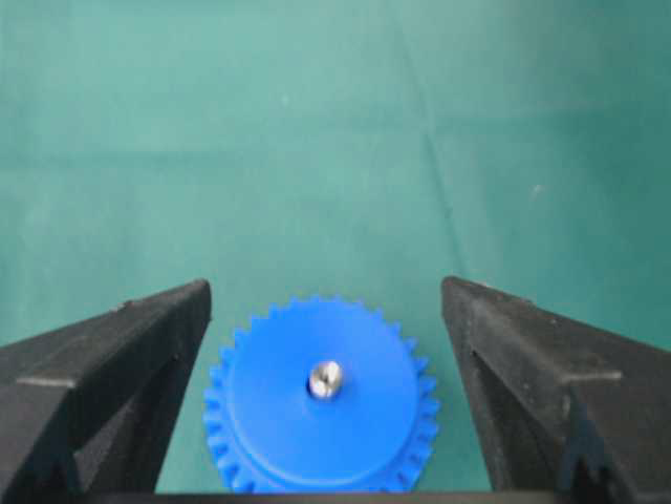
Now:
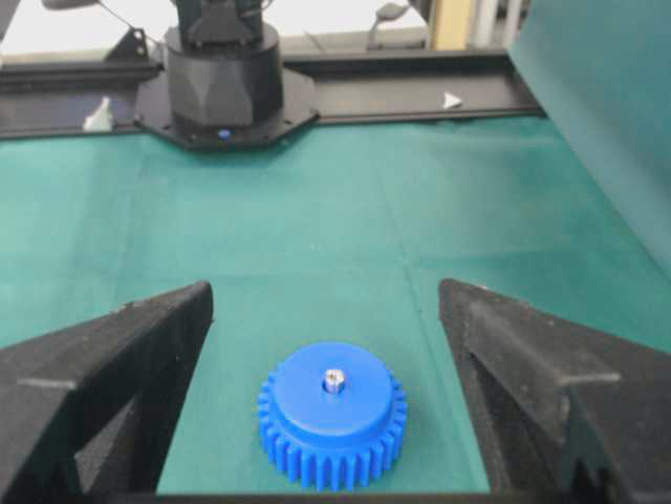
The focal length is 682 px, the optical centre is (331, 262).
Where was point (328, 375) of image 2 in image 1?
[315, 374]
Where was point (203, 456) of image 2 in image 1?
hidden
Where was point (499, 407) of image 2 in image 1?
on the gripper
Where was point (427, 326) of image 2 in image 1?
[462, 241]
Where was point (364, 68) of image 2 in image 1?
out of view
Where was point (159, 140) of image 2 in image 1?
out of view
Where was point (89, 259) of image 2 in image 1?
out of view
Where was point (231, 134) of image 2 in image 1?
out of view
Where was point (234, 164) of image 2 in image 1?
out of view
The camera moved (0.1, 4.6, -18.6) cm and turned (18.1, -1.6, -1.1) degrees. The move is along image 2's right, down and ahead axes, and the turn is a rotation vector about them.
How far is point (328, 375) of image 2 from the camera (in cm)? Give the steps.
Same point in image 1: (315, 374)
Lens distortion: small
Corrected for the turn = (315, 374) rotated by (-18.1, 1.6, 1.1) degrees = (329, 616)
Disparity in y = 616 - 375 = 241 px
Pixels from centre = 616 - 262 = 354 px
Depth = (focal length · move down - pixels from centre · move ahead) / disparity = (682 · 4.6 - 354 · (-18.6)) / 241 = (3137.2 - (-6584.4)) / 241 = 9721.6 / 241 = 40.3 cm
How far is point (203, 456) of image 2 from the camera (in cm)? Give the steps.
Same point in image 1: hidden, so can't triangulate
Estimated depth ≈ 41.2 cm
